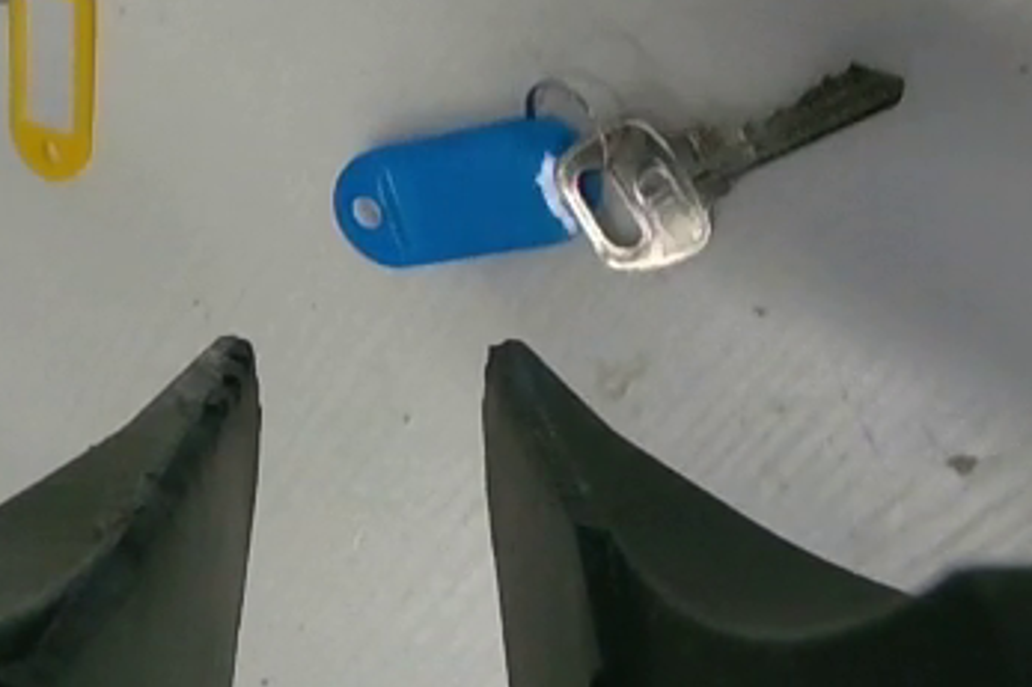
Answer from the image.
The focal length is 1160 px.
**A point further along the ray from the blue-tagged key at (459,194) past the yellow-tagged key at (52,7) lies on which side of the yellow-tagged key at (52,7), right or left?**
Left.

**If the camera were level and pointing due south, would the yellow-tagged key at (52,7) be toward the west or east?**
East.

**Pulling a blind down over this picture from the top, which disappears first: the yellow-tagged key at (52,7) or the blue-tagged key at (459,194)?**
The yellow-tagged key.

